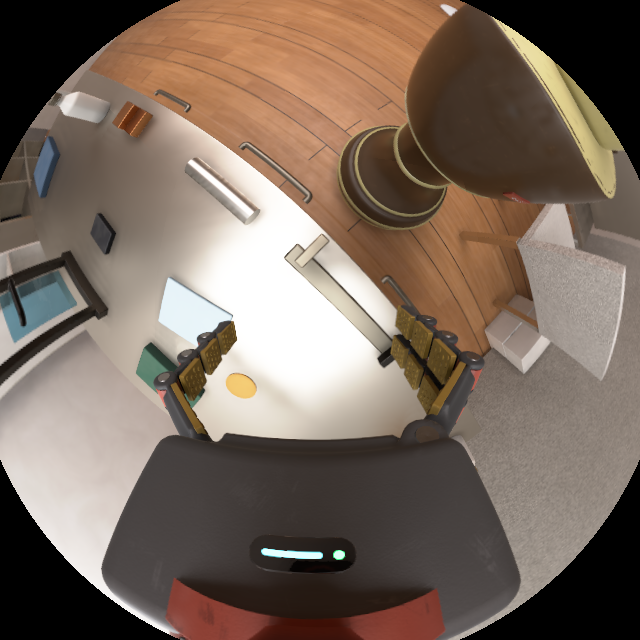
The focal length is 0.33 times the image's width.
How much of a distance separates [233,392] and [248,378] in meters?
0.053

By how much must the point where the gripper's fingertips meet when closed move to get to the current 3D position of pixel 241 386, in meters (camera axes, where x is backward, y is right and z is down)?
(-0.182, -0.138, 0.112)

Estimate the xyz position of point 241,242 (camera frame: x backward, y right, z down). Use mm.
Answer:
(-259, -107, -105)

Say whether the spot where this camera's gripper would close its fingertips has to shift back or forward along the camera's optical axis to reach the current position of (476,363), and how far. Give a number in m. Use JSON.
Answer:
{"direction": "back", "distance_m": 0.089}

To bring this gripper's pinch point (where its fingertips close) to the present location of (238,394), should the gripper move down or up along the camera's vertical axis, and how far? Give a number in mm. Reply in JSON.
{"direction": "down", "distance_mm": 132}

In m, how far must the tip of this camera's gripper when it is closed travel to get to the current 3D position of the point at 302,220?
0.160

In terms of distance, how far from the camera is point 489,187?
0.776 ft

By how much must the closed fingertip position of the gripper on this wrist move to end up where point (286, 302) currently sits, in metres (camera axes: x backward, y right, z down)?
(-0.125, -0.043, -0.033)

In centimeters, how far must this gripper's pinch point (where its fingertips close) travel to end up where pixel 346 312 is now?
13.1

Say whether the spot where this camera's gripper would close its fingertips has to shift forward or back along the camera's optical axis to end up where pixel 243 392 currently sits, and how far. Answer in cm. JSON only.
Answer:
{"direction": "forward", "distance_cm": 18.8}

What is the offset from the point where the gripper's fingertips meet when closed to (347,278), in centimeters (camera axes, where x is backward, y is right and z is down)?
(-11.2, 4.2, -6.5)

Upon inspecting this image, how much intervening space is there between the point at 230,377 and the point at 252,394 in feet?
0.170

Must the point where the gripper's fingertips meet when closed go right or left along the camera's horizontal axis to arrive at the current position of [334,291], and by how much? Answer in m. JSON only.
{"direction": "right", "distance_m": 0.024}

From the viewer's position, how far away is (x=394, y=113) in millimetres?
698

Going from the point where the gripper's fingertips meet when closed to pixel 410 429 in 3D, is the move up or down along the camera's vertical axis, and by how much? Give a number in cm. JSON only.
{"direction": "down", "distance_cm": 2.4}

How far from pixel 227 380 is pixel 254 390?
0.174ft

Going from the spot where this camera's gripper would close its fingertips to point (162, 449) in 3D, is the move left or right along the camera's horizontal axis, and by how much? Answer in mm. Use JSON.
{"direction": "left", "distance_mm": 38}

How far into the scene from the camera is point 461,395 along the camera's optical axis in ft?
0.221

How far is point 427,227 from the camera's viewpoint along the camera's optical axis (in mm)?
964

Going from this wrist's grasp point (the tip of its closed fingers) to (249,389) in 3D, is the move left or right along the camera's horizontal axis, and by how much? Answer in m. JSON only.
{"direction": "left", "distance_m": 0.124}
